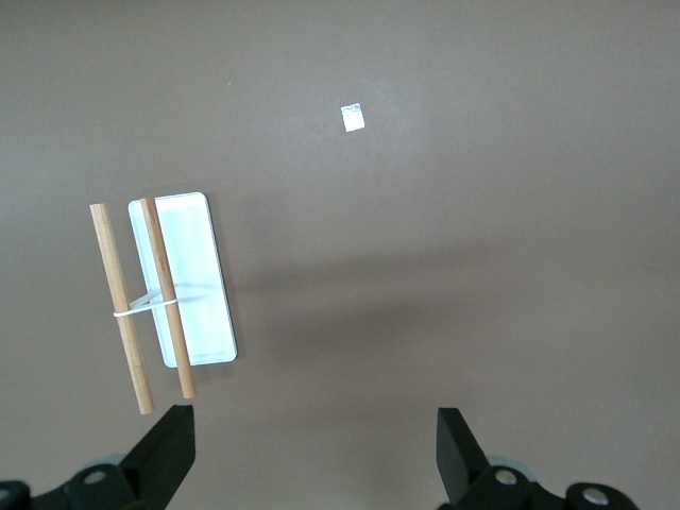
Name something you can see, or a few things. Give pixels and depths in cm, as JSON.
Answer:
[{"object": "small white scrap", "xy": [354, 117], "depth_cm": 52.9}]

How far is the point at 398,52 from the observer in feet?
1.68

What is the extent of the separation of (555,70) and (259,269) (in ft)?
1.50

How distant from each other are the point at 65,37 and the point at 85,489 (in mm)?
617

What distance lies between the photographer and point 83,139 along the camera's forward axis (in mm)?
546

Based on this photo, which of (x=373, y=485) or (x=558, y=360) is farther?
(x=373, y=485)

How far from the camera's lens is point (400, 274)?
22.26 inches

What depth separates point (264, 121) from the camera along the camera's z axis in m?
0.53

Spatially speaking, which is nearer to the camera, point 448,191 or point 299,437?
point 448,191

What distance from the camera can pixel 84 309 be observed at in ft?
1.94

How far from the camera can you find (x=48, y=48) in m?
0.53

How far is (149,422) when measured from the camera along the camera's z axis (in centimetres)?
62.2

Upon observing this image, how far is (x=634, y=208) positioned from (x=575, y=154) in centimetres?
10.9

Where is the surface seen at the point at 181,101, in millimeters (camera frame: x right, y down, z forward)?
(-211, -206, 533)

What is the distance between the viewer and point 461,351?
0.58m

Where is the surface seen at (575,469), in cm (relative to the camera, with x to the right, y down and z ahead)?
(34.8, 31.4, 61.2)

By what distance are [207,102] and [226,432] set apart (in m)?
0.47

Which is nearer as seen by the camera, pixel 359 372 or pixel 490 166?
pixel 490 166
